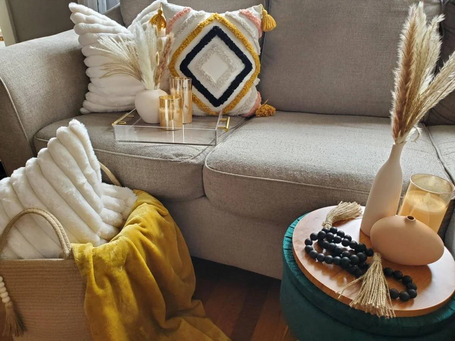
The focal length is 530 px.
open gripper how much for the gold candle holder at pixel <184, 94>? Measure in m. Digits only.
Answer: 0.07
How long does the sofa seat cushion at pixel <305, 164> measure from end to end? Measure in m. Digits only.
Answer: 0.62
The decorative tray with candles at pixel <171, 133> vs the gold candle holder at pixel <184, 94>: which is larger in real life?
Answer: decorative tray with candles
Farther one, the black wooden bead garland or the sofa seat cushion at pixel <305, 164>?
Answer: sofa seat cushion
Which is the more distant of the jute tassel at pixel <373, 291> and the gold candle holder at pixel <184, 94>?
Answer: gold candle holder
How far is the decorative tray with candles at pixel <171, 133> from where the picture was taken? Measure in m. Digits only.
Answer: 1.61
